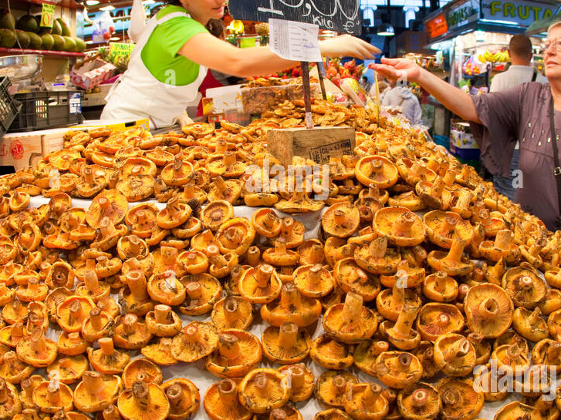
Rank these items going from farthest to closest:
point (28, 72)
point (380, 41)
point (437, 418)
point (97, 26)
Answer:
point (380, 41) → point (97, 26) → point (28, 72) → point (437, 418)

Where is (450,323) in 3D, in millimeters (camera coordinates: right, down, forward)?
(415, 277, 1264)

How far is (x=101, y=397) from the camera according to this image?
118 cm

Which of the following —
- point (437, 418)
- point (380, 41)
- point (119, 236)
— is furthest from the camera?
point (380, 41)

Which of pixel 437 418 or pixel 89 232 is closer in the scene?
pixel 437 418

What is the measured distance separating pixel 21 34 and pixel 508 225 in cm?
667

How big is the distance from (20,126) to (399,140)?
202 centimetres

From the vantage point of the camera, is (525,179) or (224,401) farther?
(525,179)

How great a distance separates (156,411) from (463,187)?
1.16 m

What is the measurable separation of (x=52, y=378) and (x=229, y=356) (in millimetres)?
421

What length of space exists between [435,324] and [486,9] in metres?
15.7

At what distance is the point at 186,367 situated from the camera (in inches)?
50.9

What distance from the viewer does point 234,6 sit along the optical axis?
1666 mm

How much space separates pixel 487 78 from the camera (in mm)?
9675

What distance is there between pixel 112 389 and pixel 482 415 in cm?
86

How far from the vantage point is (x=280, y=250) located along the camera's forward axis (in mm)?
1423

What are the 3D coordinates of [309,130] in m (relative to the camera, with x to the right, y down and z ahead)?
(0.09, -0.25, 1.67)

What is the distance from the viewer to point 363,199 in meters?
1.52

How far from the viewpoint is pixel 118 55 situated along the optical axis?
630 centimetres

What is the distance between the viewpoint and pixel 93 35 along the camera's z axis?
28.2 ft

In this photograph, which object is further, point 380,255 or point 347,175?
point 347,175

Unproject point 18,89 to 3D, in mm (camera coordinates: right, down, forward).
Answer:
(-1672, -773, 3369)

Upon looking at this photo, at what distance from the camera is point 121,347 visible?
1306 mm
